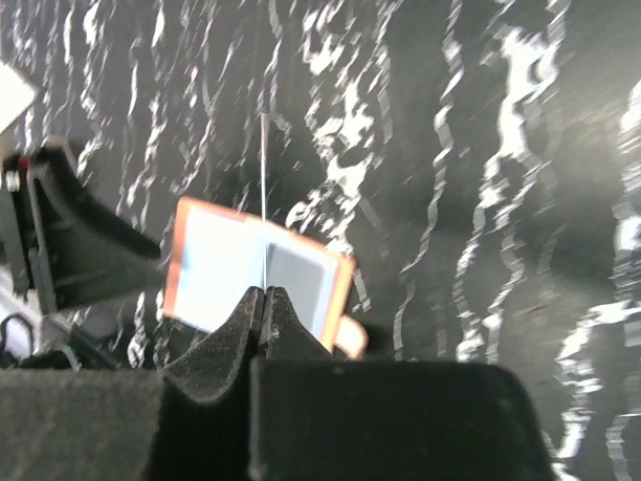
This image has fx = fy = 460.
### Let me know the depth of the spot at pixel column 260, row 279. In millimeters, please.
It's about 346 millimeters away.

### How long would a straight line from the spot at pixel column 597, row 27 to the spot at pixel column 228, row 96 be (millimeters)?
~248 millimeters

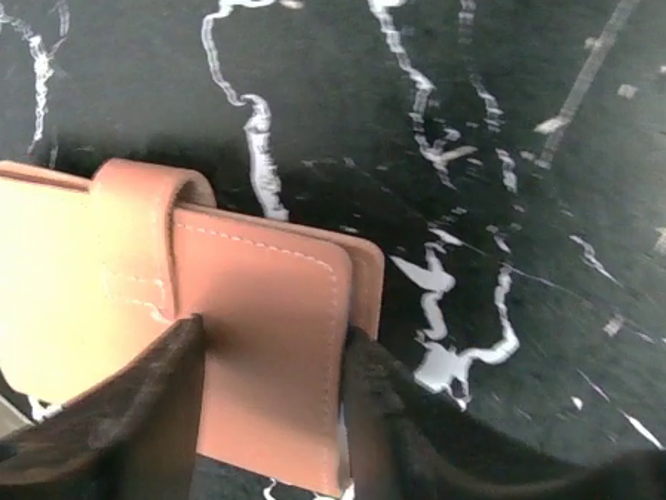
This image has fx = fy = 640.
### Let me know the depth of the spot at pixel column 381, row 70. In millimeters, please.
It's about 125 millimeters away.

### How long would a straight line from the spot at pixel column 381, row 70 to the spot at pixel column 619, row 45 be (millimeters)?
~41 millimeters

